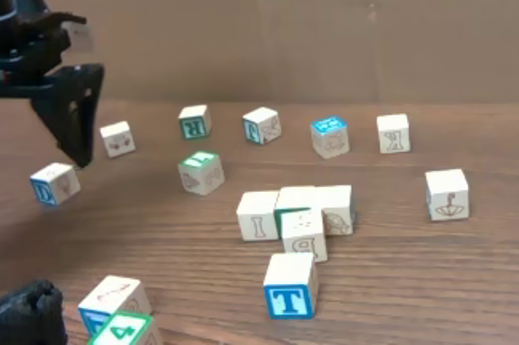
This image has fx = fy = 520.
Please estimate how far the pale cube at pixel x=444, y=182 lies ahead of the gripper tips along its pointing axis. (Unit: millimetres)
286 mm more.
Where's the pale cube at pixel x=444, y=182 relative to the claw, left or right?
Right, no doubt.
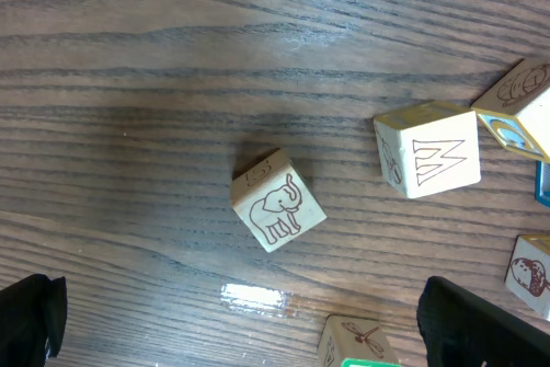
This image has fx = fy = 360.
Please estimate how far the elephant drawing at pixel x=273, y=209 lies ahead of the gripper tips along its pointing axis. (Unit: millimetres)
57 mm more.
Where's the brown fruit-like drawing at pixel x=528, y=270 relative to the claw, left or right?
Right, no doubt.
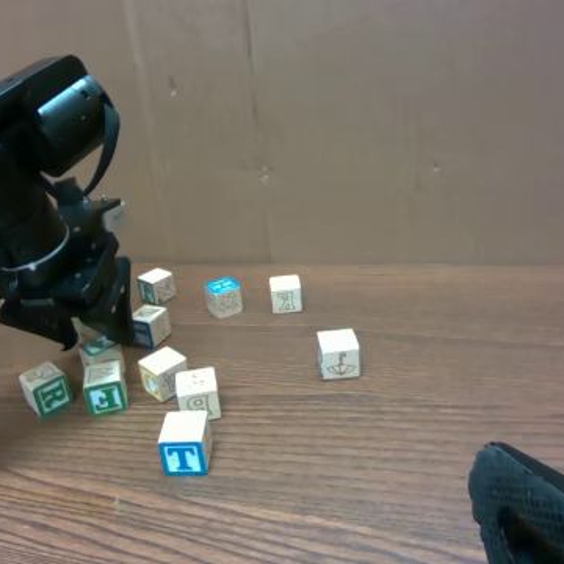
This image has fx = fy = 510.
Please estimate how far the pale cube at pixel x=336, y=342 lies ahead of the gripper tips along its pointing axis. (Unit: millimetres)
282 mm more.
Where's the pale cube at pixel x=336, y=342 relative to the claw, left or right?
Right, no doubt.
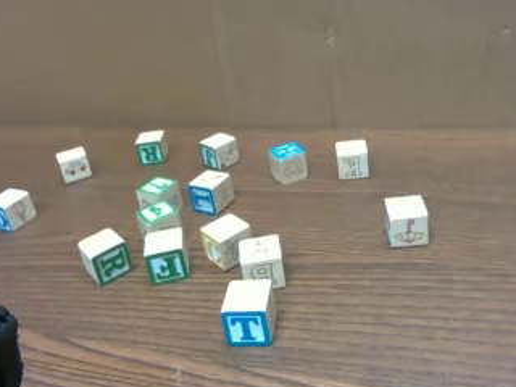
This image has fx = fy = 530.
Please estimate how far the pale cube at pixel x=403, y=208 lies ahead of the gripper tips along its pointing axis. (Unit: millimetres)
282 mm more.
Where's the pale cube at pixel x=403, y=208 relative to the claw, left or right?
Right, no doubt.
